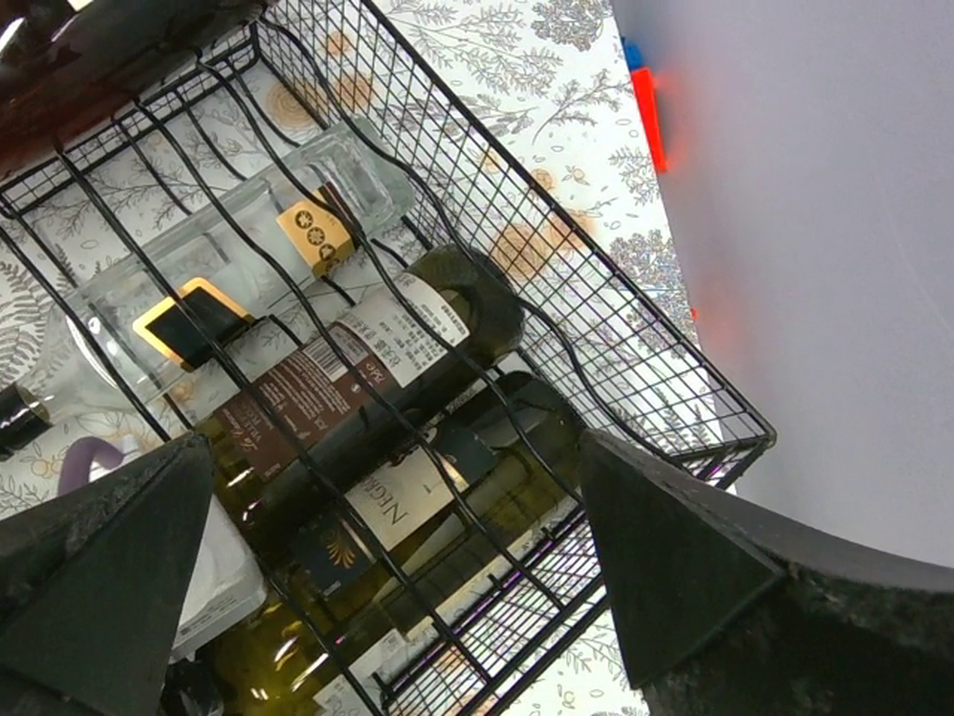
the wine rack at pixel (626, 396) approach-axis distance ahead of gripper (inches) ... 6
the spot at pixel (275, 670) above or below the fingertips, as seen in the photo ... below
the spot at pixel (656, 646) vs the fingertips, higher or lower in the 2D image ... lower
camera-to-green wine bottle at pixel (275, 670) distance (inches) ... 11
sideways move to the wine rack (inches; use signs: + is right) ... 6
